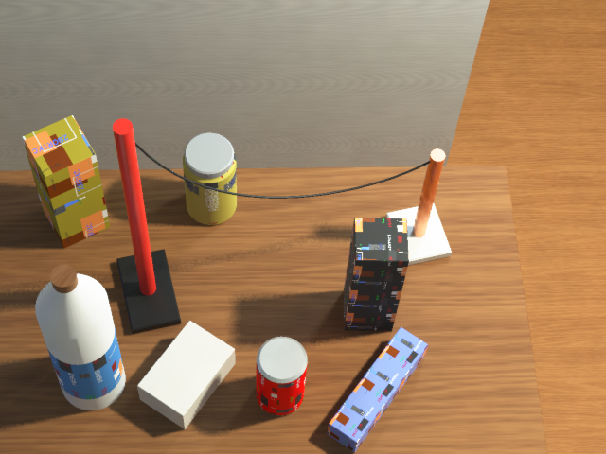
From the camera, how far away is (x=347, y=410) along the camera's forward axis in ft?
5.264

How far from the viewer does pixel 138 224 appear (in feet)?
5.031

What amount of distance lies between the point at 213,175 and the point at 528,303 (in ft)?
3.559

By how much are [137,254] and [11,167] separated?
0.895 metres

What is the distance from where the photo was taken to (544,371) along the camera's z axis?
246.2 centimetres

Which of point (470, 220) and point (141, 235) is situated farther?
point (470, 220)

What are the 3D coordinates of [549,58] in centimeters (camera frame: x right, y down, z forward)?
(59.0, -40.5, 287.2)

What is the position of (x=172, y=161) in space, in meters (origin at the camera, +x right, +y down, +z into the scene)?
(-0.261, -0.132, 2.408)

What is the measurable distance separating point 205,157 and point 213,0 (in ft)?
1.389

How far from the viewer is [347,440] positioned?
1597 millimetres

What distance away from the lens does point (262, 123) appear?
2.305m

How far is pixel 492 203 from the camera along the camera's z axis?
1.824 m

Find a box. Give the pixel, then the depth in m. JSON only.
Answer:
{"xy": [375, 273], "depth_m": 1.557}

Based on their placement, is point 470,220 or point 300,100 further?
point 300,100

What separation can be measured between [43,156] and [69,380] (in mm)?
301

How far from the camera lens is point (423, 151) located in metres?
2.412

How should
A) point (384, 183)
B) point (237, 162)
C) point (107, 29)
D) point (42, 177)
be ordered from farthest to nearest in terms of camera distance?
point (237, 162), point (107, 29), point (384, 183), point (42, 177)

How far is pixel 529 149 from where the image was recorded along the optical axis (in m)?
2.736
